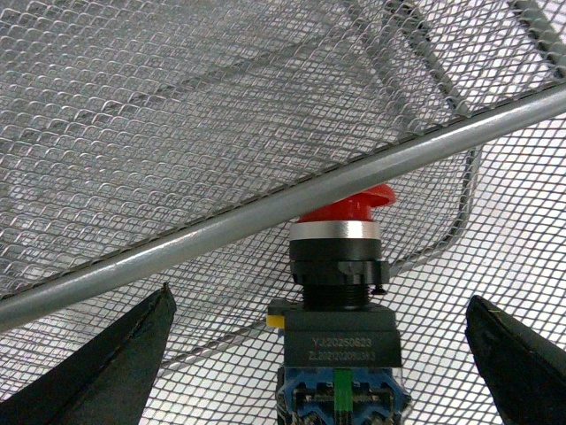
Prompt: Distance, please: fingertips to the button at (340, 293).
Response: 0.8cm.

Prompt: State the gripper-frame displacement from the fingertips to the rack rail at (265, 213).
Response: 1.4cm left, then 1.9cm up, then 1.2cm forward.

